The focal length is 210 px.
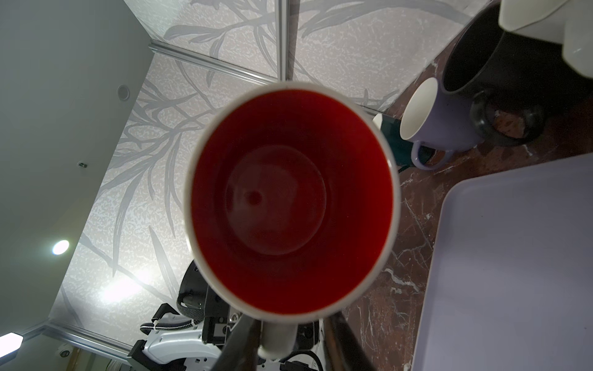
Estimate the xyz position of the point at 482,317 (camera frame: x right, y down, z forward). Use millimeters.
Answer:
(208, 131, 224)

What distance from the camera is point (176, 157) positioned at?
80.4 centimetres

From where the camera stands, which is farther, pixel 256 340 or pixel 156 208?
pixel 156 208

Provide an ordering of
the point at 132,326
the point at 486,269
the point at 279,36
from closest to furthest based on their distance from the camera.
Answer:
the point at 486,269
the point at 279,36
the point at 132,326

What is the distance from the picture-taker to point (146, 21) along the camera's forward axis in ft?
2.430

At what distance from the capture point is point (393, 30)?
507 mm

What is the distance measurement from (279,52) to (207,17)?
0.245 m

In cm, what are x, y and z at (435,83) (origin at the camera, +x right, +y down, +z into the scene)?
(20.9, -13.8, 29.6)

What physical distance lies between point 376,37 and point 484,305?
1.871ft

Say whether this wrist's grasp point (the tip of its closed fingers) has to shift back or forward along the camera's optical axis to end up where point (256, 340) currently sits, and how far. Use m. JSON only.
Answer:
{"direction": "back", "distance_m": 0.018}

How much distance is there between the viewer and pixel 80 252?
0.754m

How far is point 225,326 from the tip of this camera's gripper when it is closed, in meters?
0.114

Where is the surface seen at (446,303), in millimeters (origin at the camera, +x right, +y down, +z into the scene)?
(205, 142, 271)

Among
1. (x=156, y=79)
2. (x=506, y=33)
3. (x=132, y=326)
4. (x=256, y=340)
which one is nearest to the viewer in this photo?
(x=256, y=340)

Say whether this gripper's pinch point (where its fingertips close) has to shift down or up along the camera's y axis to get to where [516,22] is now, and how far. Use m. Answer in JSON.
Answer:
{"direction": "up", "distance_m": 0.166}

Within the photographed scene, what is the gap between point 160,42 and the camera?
824 millimetres

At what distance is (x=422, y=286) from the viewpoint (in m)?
0.326

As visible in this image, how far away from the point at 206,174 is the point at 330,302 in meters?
0.067

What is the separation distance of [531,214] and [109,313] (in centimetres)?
109.7

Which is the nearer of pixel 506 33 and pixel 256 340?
pixel 256 340

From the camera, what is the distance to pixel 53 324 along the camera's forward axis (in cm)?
71.8

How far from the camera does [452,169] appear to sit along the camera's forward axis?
334 millimetres

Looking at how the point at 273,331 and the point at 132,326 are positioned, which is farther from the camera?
the point at 132,326

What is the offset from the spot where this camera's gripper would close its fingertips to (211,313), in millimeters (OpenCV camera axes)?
(-67, 49, 80)

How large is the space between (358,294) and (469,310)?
10.49 inches

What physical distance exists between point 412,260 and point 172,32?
99.1 centimetres

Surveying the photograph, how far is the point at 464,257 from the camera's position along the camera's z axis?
0.264m
